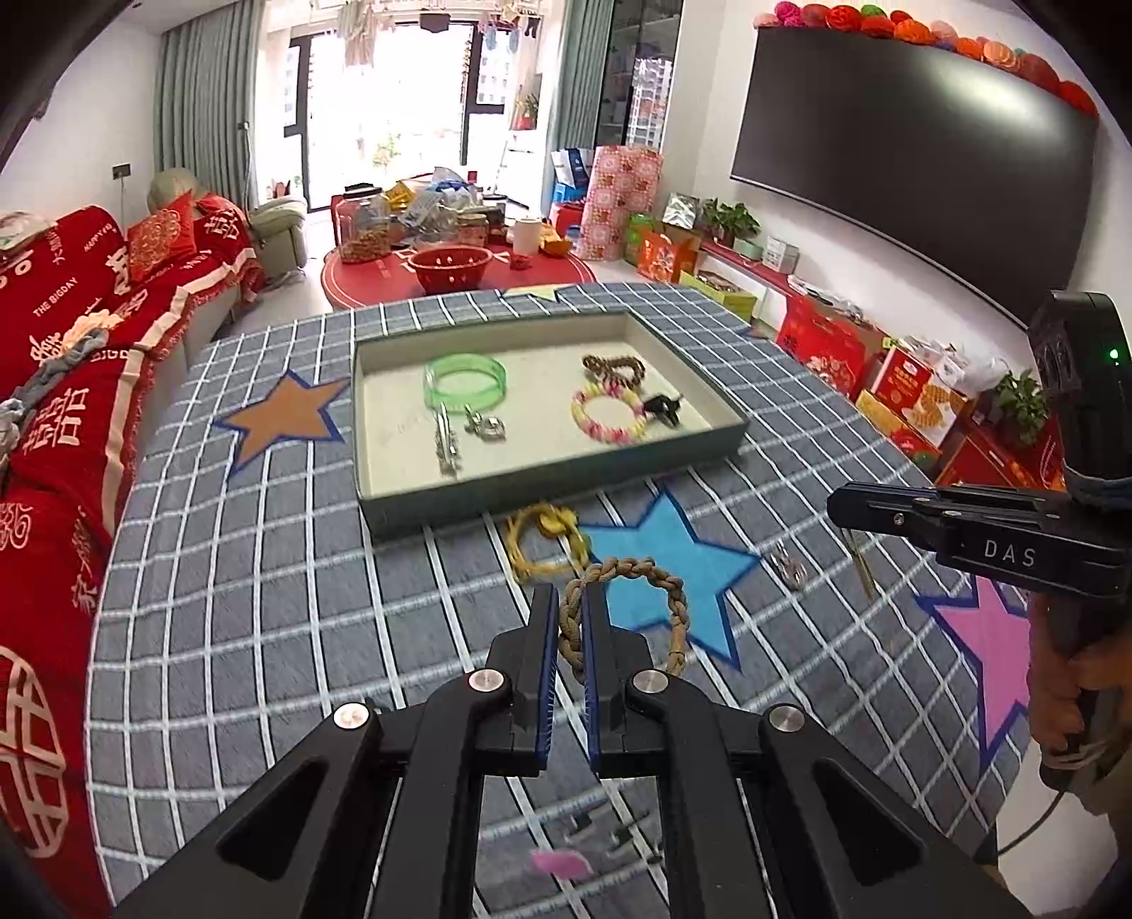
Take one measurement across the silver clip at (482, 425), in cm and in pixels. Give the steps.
Actual size ~ 3.3 cm
Edge pixels: (466, 418), (505, 435)
Size in pixels = sqrt((505 - 466)**2 + (435 - 418)**2) = 43 px
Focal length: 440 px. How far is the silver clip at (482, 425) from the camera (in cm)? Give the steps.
Distance from the camera = focal length * actual size / size in pixels = 440 * 3.3 / 43 = 33.8 cm
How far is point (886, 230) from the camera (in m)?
1.23
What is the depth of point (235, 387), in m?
0.35
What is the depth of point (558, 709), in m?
0.19
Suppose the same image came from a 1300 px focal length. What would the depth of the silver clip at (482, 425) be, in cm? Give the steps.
Distance from the camera = focal length * actual size / size in pixels = 1300 * 3.3 / 43 = 99.8 cm
